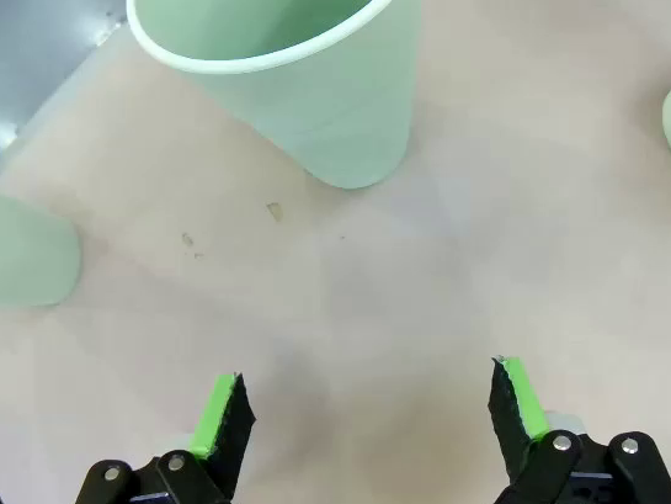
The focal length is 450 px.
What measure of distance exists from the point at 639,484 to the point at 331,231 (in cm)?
20.6

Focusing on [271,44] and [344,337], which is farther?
[344,337]

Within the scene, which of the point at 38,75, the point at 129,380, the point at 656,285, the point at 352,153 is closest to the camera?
the point at 352,153

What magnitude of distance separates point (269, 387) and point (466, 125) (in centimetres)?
19.2

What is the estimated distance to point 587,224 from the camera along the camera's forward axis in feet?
0.747

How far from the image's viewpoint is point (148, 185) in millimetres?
282

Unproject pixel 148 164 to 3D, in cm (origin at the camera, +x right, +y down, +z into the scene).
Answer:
(-12.8, -6.0, 28.4)

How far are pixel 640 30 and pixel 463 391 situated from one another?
272 mm

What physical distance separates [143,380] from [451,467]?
197mm

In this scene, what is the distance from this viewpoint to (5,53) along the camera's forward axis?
1.650 metres

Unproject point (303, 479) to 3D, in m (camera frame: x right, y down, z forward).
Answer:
(-0.019, 0.134, 0.239)

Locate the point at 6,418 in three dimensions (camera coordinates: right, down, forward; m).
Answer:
(-0.278, 0.142, 0.286)

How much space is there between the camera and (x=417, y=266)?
243mm

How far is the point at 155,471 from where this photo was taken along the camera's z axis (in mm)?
92

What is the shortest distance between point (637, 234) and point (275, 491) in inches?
10.36

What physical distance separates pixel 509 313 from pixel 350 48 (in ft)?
0.588

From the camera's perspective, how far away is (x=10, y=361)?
29.0 centimetres

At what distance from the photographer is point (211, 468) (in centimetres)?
9.9

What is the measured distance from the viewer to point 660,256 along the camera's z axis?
0.216 metres

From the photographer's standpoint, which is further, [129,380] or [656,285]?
[129,380]

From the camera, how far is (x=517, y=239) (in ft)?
0.770

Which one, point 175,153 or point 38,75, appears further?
point 38,75

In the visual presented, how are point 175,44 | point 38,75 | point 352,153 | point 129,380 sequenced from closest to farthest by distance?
point 175,44 < point 352,153 < point 129,380 < point 38,75
